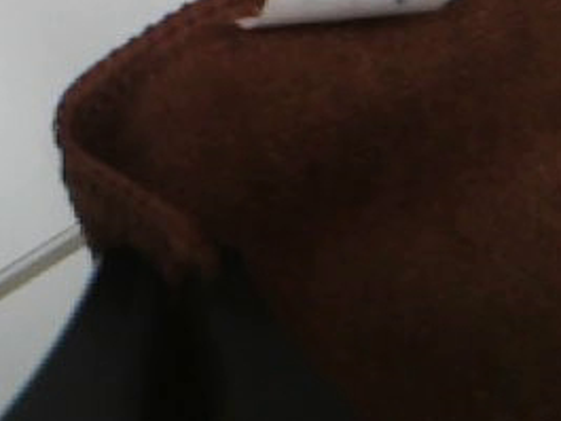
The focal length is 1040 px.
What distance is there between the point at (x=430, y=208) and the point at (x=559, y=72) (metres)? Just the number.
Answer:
0.038
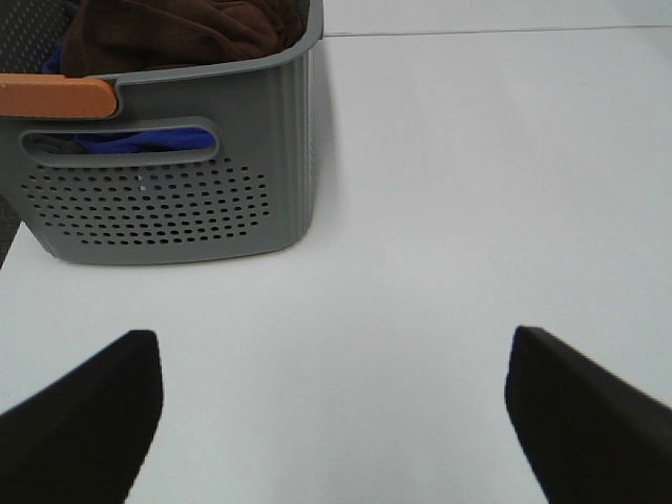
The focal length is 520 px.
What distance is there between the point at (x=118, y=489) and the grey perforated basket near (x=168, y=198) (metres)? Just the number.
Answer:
0.296
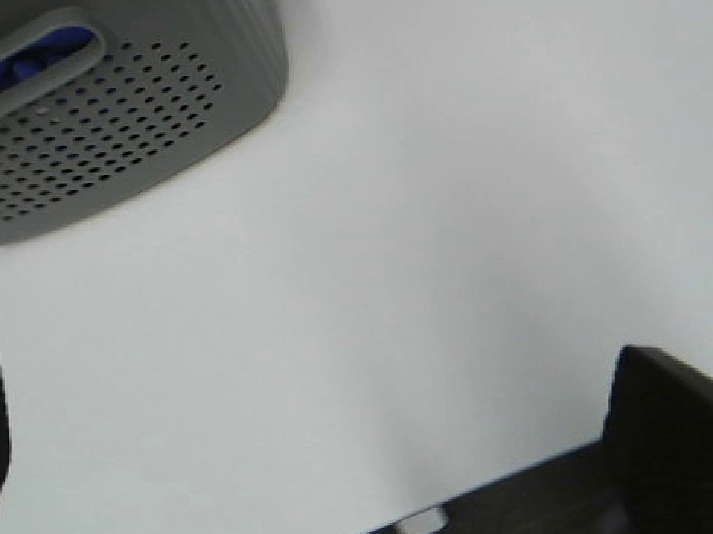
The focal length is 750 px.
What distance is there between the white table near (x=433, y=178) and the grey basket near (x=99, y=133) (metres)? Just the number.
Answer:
0.174
